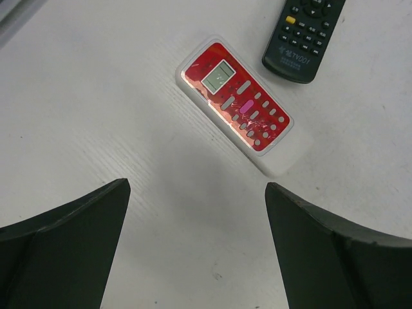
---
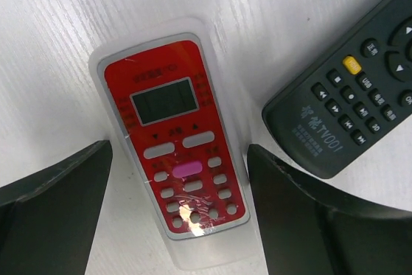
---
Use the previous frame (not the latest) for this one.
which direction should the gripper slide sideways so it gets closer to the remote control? Right.
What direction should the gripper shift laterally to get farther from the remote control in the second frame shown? Left.
